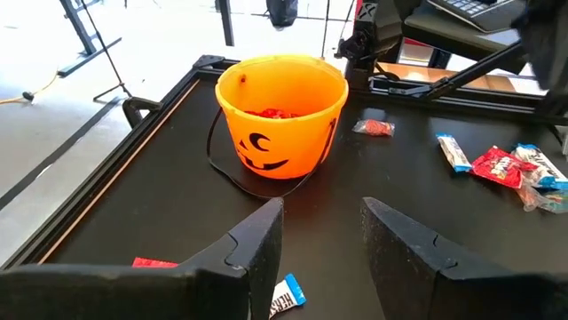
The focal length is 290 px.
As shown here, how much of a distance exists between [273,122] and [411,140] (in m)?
0.295

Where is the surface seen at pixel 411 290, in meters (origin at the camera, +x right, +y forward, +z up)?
(0.029, 0.066, -0.030)

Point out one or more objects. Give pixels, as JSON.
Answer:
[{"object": "orange cup", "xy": [280, 116]}]

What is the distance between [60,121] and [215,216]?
210.9cm

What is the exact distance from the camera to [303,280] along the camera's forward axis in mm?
339

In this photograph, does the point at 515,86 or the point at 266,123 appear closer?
the point at 266,123

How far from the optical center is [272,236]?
0.084m

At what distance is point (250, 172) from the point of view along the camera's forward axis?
457 mm

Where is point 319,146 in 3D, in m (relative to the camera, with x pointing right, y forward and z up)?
(0.045, 0.392, 0.023)

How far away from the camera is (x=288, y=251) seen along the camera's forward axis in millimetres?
365

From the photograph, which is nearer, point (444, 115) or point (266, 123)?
point (266, 123)

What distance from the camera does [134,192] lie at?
431 millimetres

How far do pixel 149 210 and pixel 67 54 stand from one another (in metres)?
3.001

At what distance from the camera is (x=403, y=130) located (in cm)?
52.9

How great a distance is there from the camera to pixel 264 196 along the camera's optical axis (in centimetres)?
42.5

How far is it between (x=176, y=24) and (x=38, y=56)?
4.196 ft

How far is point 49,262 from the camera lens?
0.355 m
